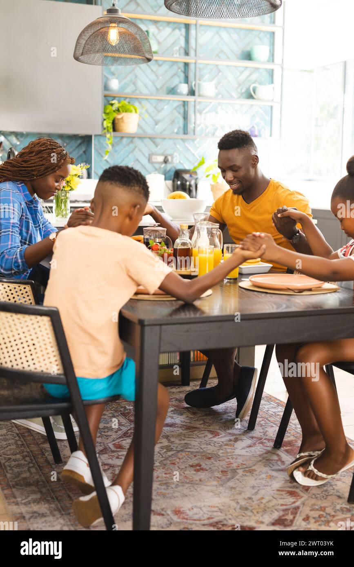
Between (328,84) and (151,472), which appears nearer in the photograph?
(151,472)

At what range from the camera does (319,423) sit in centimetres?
176

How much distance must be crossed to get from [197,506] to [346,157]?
173 inches

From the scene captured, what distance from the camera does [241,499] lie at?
1.77 m

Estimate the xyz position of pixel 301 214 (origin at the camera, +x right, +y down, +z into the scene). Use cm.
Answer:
(42, -24, 197)

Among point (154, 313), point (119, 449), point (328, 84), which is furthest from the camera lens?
point (328, 84)

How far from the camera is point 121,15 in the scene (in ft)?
9.00

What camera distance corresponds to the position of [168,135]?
5.11 m

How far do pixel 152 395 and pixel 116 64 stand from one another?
2270 millimetres

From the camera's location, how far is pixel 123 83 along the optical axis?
17.0ft

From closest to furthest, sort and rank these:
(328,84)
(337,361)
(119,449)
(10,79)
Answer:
1. (337,361)
2. (119,449)
3. (10,79)
4. (328,84)

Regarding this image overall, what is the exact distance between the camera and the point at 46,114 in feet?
15.3

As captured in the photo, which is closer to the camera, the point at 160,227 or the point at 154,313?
the point at 154,313

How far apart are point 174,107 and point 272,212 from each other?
10.4 feet

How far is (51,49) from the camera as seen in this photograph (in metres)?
4.60

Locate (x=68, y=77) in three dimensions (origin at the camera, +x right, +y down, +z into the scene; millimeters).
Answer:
(-882, -1672, 4688)

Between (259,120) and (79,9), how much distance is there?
6.58 ft

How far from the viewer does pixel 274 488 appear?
1.85 meters

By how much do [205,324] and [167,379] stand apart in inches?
63.2

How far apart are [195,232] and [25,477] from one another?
100 centimetres

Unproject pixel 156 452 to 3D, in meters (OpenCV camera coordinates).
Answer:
(-0.07, 0.62, 2.12)

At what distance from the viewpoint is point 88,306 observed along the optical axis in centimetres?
144

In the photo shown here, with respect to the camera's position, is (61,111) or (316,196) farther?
(316,196)
